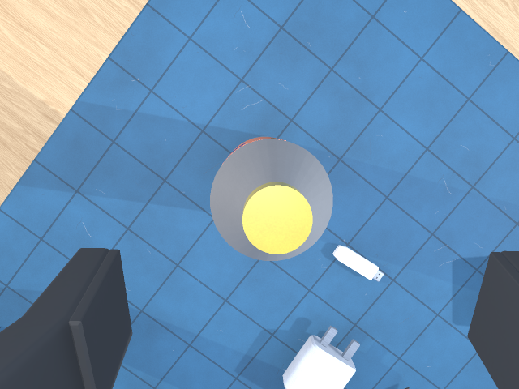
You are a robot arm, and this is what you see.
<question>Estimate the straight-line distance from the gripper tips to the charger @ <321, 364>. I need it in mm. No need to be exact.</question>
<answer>272 mm</answer>
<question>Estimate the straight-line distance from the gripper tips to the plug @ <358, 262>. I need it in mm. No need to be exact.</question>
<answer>265 mm</answer>
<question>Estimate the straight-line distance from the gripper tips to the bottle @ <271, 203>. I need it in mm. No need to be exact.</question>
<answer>88 mm</answer>
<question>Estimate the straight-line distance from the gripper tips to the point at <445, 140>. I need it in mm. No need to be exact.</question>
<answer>291 mm</answer>
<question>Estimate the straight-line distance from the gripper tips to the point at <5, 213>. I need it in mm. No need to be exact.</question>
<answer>326 mm</answer>
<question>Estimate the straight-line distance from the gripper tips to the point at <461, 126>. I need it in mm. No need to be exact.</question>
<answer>298 mm</answer>
